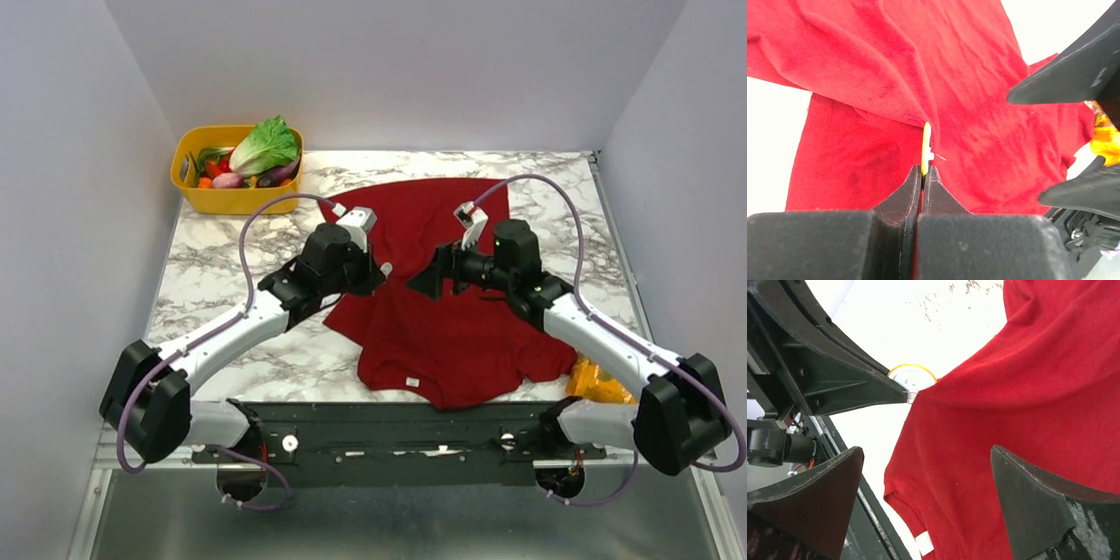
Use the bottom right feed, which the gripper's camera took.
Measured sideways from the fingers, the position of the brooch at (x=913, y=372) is 1.1 centimetres to the left.
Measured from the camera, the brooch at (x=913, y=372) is 18.1 centimetres away.
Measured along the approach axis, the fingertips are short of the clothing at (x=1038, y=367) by 15.6 centimetres.
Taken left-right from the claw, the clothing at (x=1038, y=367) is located 13.8 centimetres to the right.
